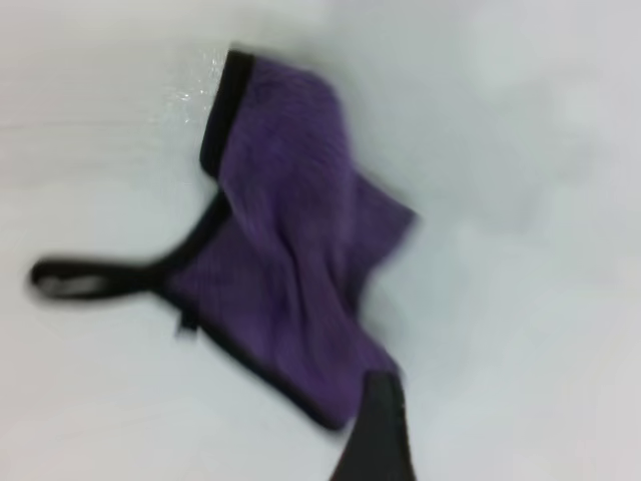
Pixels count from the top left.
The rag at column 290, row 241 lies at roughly 10 inches from the camera.
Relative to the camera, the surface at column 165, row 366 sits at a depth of 11 inches.
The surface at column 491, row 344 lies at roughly 12 inches from the camera.
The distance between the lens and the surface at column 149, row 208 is 10 inches.
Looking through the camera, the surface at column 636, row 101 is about 10 inches away.
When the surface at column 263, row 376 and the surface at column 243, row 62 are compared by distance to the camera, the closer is the surface at column 243, row 62.
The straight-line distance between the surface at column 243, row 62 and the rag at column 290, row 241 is 3 inches.
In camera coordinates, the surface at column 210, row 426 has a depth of 12 inches.
